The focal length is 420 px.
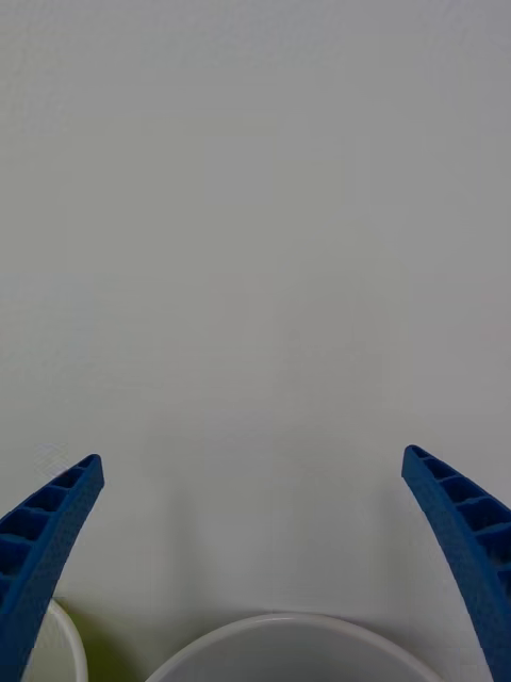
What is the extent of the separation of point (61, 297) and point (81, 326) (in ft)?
0.07

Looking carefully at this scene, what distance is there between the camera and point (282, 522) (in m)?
0.24

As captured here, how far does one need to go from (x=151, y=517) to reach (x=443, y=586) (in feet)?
0.57

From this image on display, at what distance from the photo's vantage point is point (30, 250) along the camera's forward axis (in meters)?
0.25

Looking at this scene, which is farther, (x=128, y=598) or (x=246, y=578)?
(x=128, y=598)

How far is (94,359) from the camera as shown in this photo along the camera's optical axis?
24.6 cm

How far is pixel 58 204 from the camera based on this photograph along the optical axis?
24.2 centimetres

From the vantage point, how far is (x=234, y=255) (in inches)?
8.76

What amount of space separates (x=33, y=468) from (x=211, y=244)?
0.19 meters

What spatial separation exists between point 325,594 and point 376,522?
0.194ft

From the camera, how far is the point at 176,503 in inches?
9.92

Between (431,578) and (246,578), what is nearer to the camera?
(431,578)

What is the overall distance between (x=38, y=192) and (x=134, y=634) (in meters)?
0.30

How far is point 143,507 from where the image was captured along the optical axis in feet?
0.84

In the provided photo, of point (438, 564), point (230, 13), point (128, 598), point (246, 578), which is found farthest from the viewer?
point (128, 598)

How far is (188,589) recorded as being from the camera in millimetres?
267

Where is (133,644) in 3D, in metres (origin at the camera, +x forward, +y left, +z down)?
(0.287, 0.082, 0.208)

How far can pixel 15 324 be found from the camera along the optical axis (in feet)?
0.84

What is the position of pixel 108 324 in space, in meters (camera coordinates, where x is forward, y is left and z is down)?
(0.243, 0.083, -0.011)

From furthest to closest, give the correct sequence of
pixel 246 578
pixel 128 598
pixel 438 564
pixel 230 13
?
pixel 128 598 > pixel 246 578 > pixel 438 564 > pixel 230 13

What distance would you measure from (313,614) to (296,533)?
6.2 centimetres

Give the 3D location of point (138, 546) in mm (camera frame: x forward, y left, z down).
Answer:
(263, 71, 128)

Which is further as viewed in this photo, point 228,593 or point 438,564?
point 228,593
